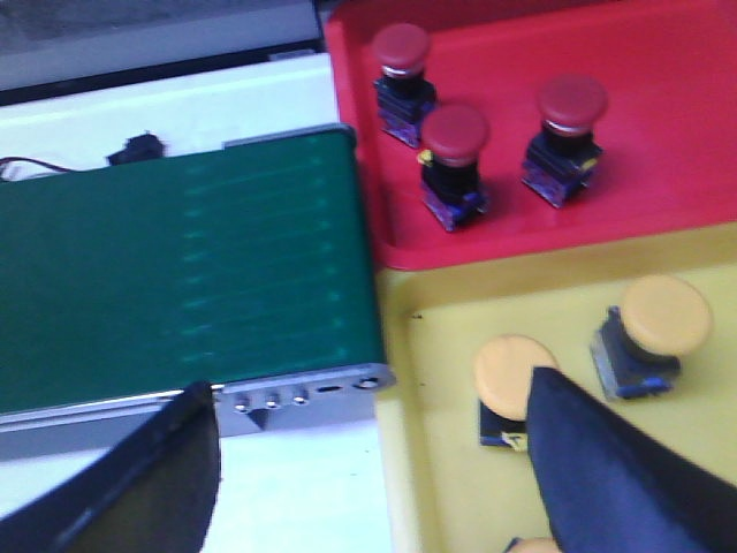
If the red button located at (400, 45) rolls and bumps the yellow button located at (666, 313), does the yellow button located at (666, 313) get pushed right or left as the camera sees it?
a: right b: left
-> a
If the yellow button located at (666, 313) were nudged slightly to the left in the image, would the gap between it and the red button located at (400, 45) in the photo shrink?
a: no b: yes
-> b
